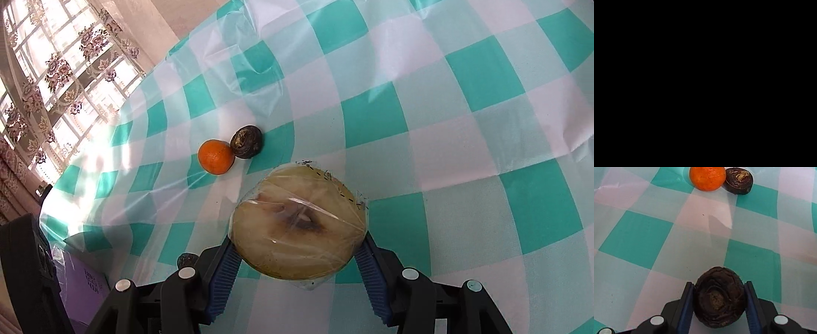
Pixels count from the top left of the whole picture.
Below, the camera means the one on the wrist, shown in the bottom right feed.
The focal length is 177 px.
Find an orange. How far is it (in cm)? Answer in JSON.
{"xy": [707, 172], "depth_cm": 19.3}
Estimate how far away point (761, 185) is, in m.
0.242
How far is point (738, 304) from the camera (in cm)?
10.2
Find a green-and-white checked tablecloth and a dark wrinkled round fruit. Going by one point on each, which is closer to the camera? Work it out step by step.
Green-and-white checked tablecloth: at (634, 238), depth ~ 15.1 cm
Dark wrinkled round fruit: at (720, 298), depth ~ 10.4 cm
Compare the depths: 10.4 < 15.1
Answer: dark wrinkled round fruit
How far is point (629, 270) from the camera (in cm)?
13.0
